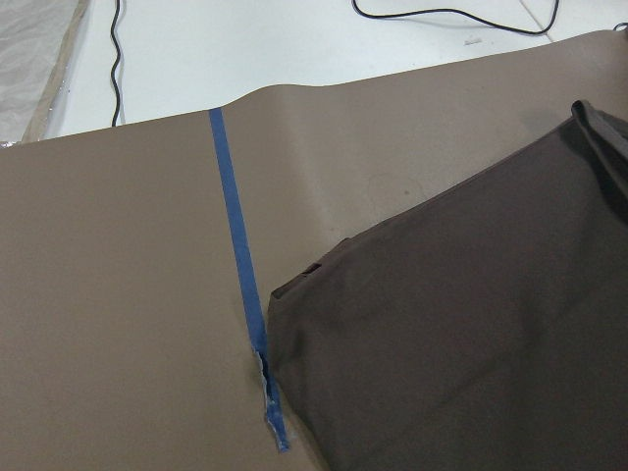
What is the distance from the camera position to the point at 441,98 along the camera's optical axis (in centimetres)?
36.6

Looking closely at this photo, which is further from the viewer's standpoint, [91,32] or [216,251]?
[91,32]

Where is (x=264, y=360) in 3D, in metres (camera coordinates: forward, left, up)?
(0.267, 0.029, -0.072)

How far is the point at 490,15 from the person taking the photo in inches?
22.79

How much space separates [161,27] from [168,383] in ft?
1.585

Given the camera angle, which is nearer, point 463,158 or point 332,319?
point 332,319

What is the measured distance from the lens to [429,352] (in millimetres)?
267

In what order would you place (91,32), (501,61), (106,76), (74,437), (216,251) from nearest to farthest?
(74,437)
(216,251)
(501,61)
(106,76)
(91,32)

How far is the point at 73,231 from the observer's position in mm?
312

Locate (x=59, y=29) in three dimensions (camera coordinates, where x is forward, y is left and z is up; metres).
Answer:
(0.559, 0.314, 0.256)

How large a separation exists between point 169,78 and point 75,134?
0.207m

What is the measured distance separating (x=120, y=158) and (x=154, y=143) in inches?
1.08

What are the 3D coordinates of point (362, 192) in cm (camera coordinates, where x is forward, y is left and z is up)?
(32.4, -3.4, 3.2)

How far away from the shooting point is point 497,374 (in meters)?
0.259

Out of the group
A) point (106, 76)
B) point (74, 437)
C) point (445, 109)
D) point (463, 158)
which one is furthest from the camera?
point (106, 76)

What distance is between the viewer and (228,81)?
531mm

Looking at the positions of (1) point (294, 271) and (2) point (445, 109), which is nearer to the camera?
(1) point (294, 271)

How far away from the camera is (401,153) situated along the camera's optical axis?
34.0 cm

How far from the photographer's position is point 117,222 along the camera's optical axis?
12.41 inches

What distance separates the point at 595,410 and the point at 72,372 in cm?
29.5

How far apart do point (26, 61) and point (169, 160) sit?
332mm

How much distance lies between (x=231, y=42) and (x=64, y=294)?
394 mm

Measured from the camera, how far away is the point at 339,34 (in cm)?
56.9
